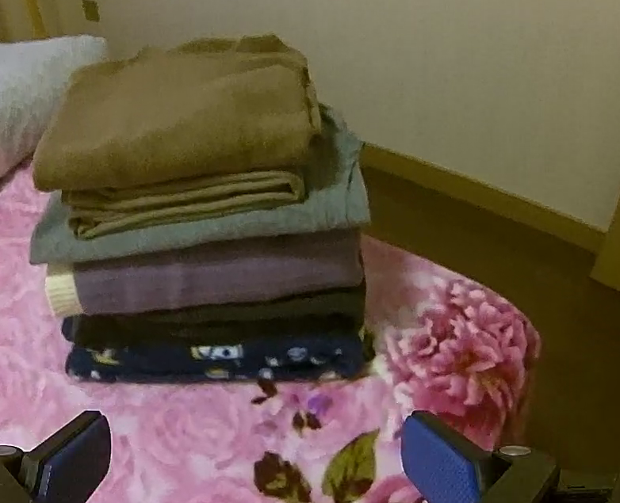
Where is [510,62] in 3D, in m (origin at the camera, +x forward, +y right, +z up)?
(1.335, 0.493, 0.460)

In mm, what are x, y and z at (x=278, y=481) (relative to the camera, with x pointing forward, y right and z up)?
(509, -26, -208)

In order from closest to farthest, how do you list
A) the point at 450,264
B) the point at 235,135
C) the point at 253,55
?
the point at 235,135, the point at 253,55, the point at 450,264

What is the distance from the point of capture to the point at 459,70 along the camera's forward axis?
4.701 feet

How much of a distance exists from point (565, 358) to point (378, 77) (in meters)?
0.882

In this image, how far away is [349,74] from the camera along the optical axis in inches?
64.10

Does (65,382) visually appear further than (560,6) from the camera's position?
No

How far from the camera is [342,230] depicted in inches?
20.07

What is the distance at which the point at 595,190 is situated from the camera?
1.396 meters

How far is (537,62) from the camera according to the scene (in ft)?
4.253

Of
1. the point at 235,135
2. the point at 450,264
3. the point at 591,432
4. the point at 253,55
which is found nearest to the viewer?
the point at 235,135

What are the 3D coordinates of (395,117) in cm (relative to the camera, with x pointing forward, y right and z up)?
(163.1, 24.2, 37.6)

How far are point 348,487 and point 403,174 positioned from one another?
1.294 meters

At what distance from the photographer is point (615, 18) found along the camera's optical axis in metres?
1.113

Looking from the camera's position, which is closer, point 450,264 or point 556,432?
point 556,432

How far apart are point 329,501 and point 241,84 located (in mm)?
375

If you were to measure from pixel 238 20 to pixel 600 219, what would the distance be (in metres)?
1.193

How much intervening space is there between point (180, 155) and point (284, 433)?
274 mm

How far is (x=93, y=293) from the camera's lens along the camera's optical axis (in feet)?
1.693

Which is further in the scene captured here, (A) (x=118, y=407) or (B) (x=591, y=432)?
(B) (x=591, y=432)

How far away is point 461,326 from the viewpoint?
0.628 meters

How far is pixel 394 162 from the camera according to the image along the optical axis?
5.561 ft

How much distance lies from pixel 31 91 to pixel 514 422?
0.864 metres
